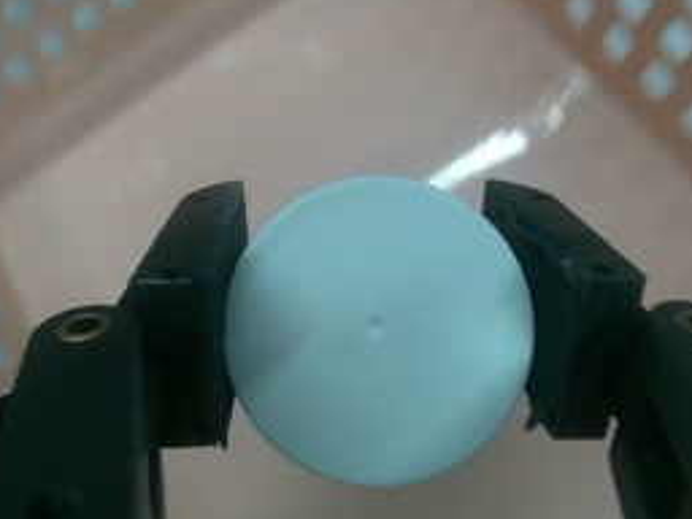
How far off is pixel 323,77 from whoever took this picture (cm)? Format: JSON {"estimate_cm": 19.6}
How far off is pixel 293,498 from whoever took this picture (cm)? Format: JSON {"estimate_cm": 16.2}
What's the camera depth reading for the round white container located at 379,331 (cm)? Format: JSON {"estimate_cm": 8.5}
Estimate how far from the lens pixel 201,122 is. In cm, please. Format: JSON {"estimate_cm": 20.0}
Find the depth of pixel 474,393. In cm, please. Format: JSON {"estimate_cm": 8.4}
Depth of pixel 669,282 from the viewer (cm)? Format: JSON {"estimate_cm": 15.9}
